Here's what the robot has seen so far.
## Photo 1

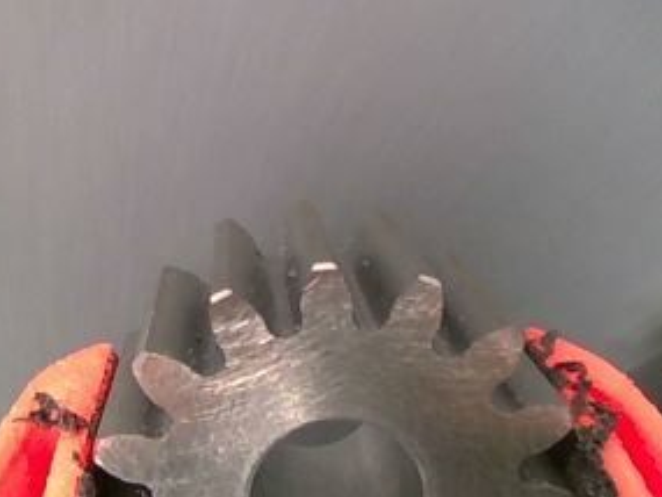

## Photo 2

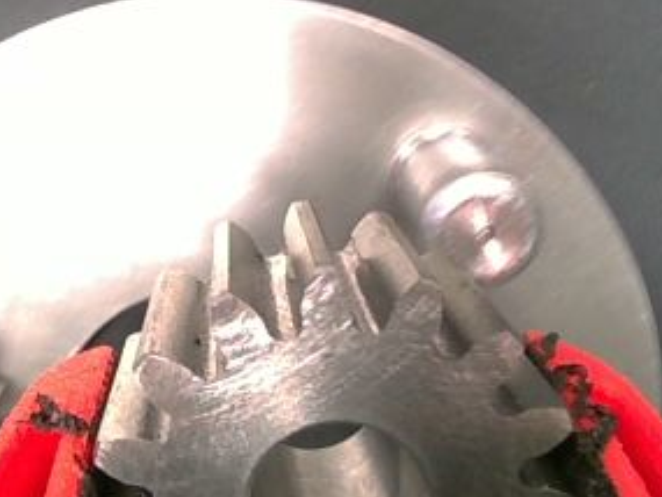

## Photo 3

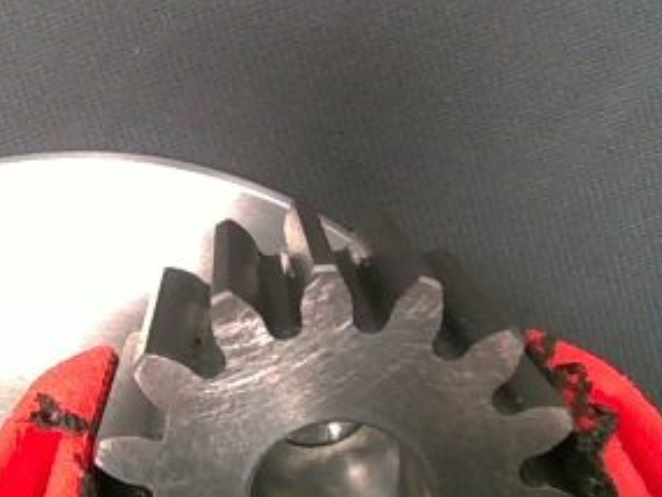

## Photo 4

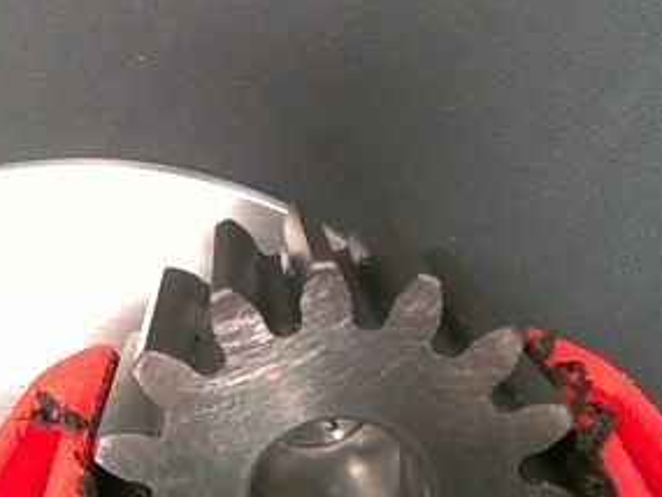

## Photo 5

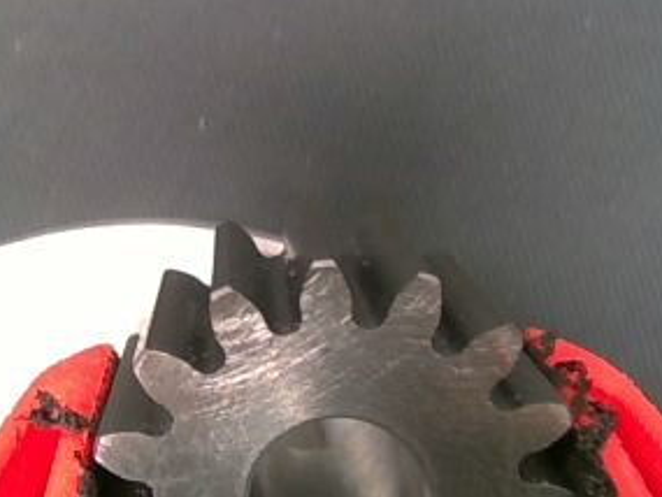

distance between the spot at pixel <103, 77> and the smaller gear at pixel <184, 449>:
67 mm
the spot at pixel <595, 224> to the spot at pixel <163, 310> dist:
78 mm
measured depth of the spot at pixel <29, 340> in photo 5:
125 mm
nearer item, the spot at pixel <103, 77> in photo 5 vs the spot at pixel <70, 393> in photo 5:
the spot at pixel <70, 393> in photo 5
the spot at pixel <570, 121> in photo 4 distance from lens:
133 mm
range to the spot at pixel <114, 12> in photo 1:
173 mm
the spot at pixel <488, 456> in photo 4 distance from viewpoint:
80 mm
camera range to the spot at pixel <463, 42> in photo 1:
184 mm
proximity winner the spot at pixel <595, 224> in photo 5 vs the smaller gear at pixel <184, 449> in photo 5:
the smaller gear at pixel <184, 449> in photo 5
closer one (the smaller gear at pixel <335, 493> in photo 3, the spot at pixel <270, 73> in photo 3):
the smaller gear at pixel <335, 493> in photo 3
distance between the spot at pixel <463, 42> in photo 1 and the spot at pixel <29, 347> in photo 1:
110 mm
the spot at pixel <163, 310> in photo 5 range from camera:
83 mm
